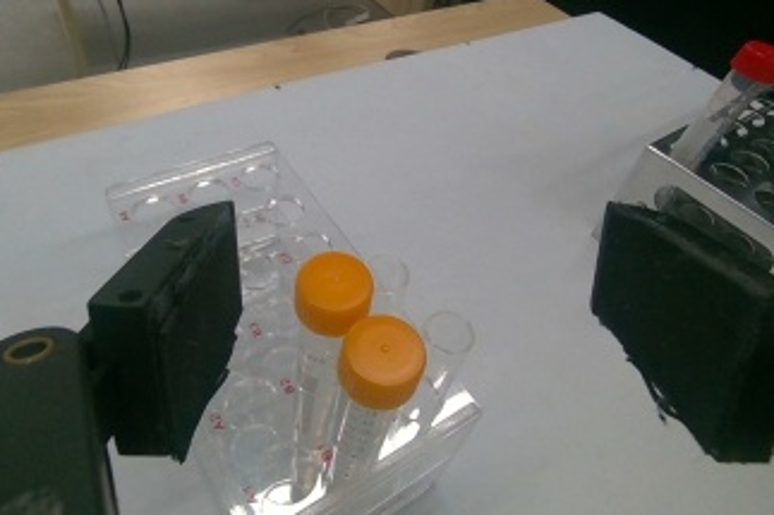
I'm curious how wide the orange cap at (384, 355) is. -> 2.0 cm.
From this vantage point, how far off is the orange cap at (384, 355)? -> 12.3 cm.
